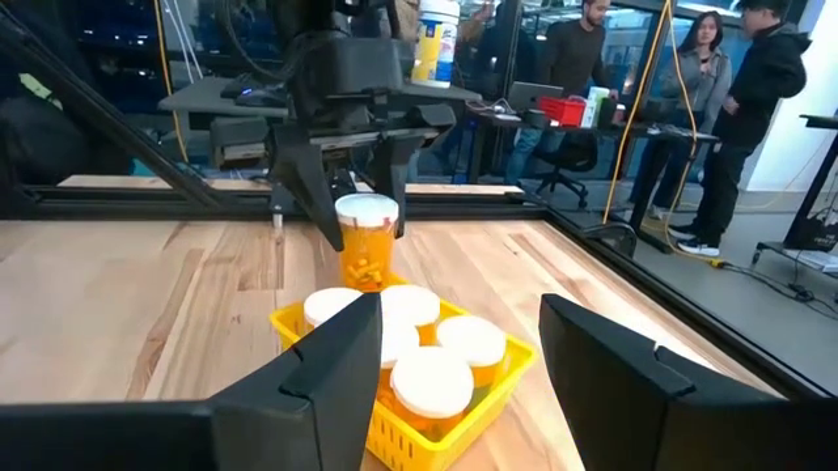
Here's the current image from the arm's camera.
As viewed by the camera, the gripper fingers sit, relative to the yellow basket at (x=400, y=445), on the right.
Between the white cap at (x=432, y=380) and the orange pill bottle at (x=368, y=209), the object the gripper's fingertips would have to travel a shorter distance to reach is the white cap.
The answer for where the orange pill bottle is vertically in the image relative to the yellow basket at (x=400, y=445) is up.
